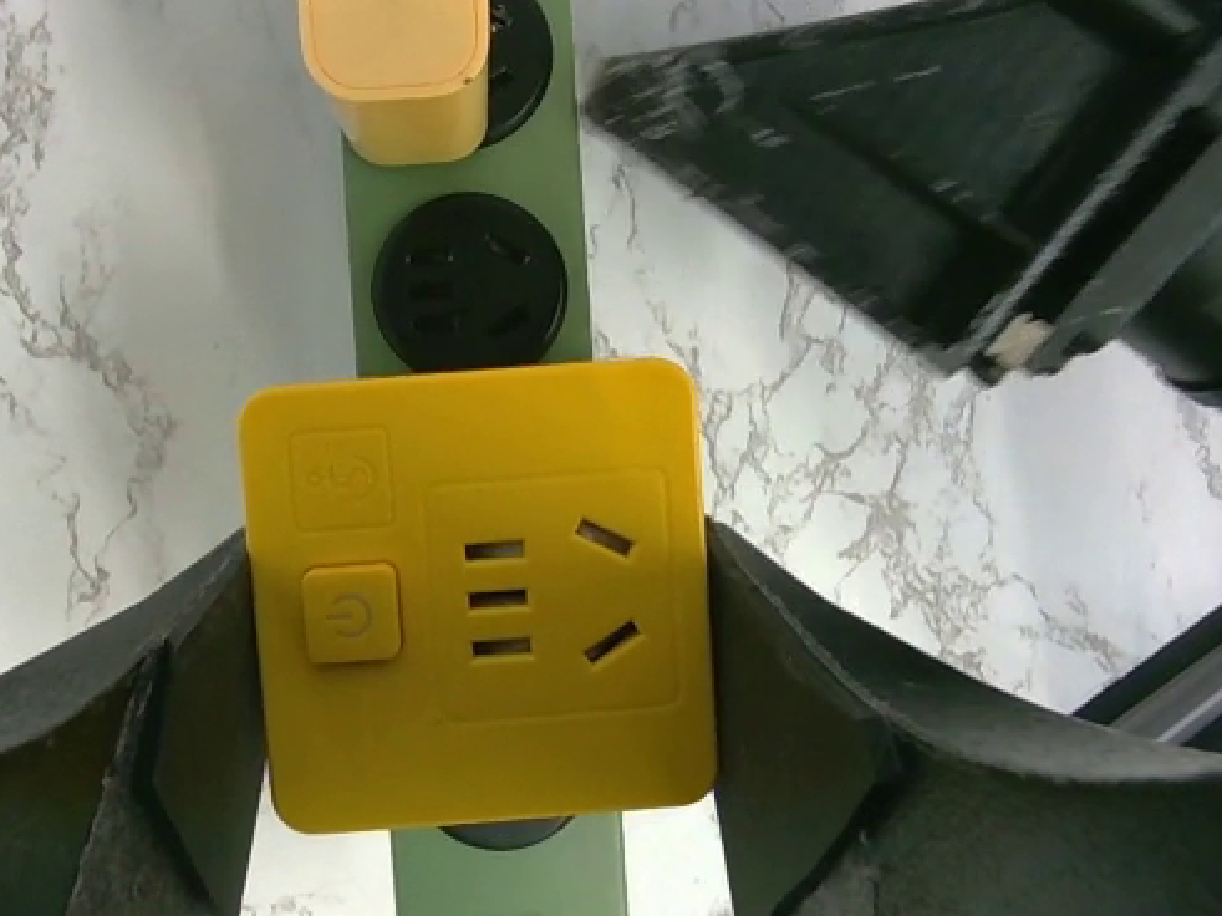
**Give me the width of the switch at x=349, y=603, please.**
1.2 centimeters.

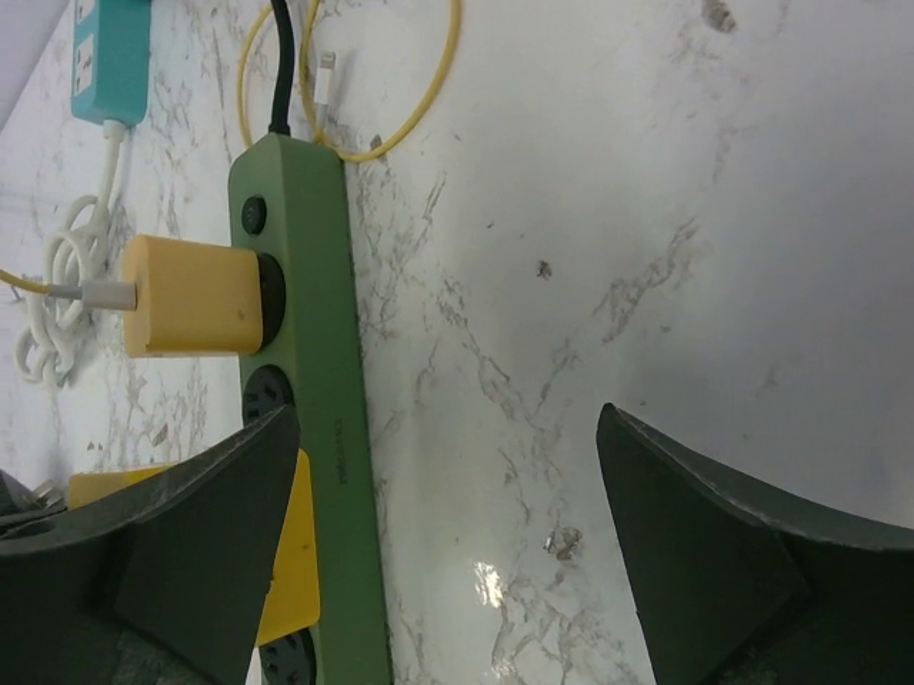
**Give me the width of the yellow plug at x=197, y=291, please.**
4.3 centimeters.

